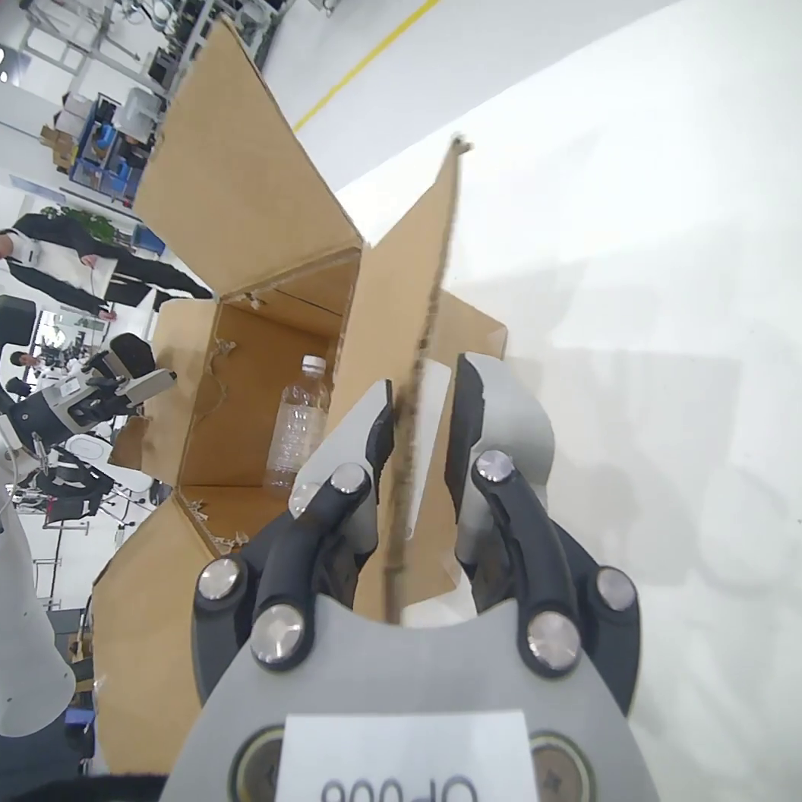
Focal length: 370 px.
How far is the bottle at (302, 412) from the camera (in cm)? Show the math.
Physical size ≈ 17.2 cm
Edges: (285, 491), (315, 356)
Apparent size = sqrt((315 - 285)^2 + (491 - 356)^2) = 138 px
Distance = focal length * physical size / apparent size = 370 * 17.2 / 138 = 46.1 cm
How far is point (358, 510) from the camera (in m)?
0.08
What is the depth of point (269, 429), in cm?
47.9
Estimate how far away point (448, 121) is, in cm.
142.9
